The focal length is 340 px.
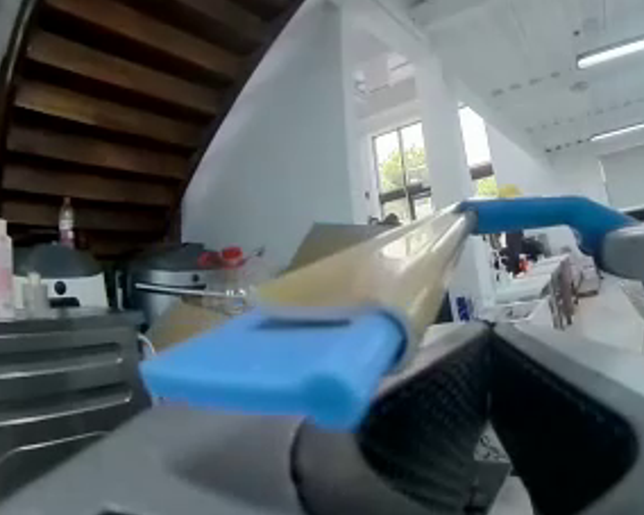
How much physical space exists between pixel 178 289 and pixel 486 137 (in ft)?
13.344

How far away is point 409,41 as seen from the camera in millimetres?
2010

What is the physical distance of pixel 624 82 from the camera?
259.9 cm

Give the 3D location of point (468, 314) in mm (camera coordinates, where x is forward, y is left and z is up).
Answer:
(1732, -732, -328)

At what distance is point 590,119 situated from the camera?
325.1 cm

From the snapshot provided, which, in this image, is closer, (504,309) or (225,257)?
(225,257)

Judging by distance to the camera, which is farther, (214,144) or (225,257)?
(214,144)

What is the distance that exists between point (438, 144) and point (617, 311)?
2.990 meters

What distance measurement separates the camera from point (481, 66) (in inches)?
103.75

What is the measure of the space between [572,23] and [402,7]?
5.053ft

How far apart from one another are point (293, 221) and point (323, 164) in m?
0.364

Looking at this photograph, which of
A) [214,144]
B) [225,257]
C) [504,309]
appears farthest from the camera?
[214,144]

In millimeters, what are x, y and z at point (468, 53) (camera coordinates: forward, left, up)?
(2431, -1156, 1764)

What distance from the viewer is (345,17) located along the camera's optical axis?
1.740 metres

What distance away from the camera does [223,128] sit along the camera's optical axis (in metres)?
2.517

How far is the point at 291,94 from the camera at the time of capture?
1.983 metres

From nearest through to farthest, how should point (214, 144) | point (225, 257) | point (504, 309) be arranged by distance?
point (225, 257)
point (504, 309)
point (214, 144)

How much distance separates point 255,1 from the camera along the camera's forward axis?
1.731m

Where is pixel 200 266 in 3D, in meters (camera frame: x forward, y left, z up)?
(1.212, 0.391, -0.037)

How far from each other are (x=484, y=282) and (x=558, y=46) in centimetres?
228.7

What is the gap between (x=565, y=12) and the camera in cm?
168.0

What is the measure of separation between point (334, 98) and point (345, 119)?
0.146 meters
